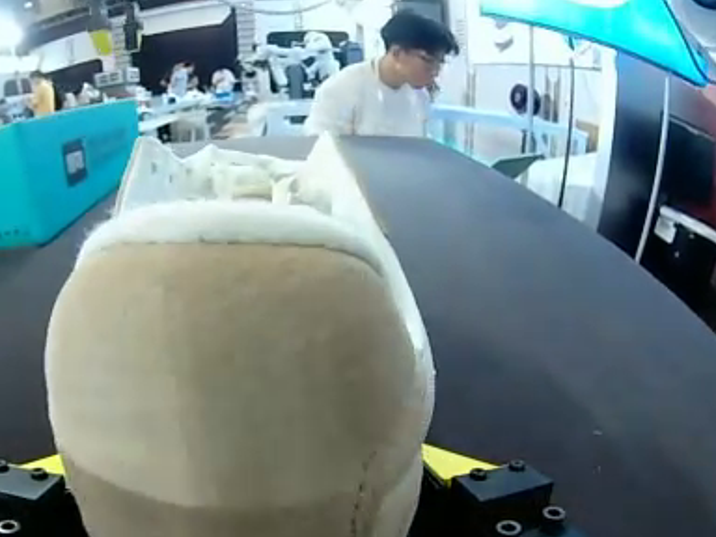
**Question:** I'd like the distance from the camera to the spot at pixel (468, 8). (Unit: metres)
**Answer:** 4.079 metres.

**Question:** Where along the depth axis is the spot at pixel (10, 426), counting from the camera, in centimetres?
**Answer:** 12.5 centimetres.

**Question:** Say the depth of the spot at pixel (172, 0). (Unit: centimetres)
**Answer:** 484.7 centimetres.

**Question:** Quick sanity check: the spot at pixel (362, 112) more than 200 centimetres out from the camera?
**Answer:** Nope.

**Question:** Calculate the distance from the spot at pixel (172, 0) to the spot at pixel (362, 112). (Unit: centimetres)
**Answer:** 596.2 centimetres.

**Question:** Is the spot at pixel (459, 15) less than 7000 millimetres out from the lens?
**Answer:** Yep.

